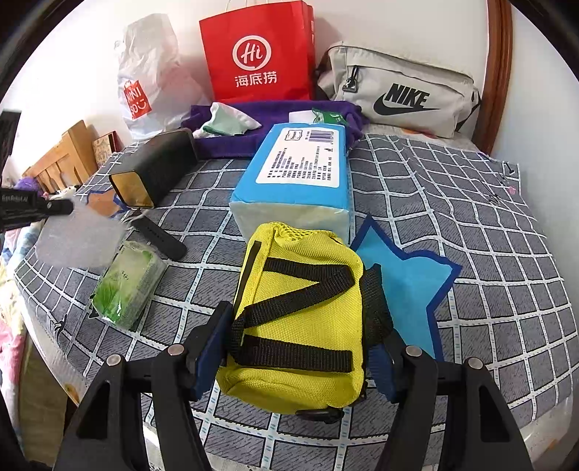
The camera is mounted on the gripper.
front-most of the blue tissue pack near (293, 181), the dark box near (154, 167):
blue tissue pack
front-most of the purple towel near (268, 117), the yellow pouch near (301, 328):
yellow pouch
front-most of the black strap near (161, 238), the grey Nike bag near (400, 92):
black strap
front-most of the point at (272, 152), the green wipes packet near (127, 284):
green wipes packet near (127, 284)
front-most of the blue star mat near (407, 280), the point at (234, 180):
blue star mat near (407, 280)
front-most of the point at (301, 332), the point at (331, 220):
point at (301, 332)
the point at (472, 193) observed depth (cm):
23.7
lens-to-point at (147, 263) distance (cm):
17.0
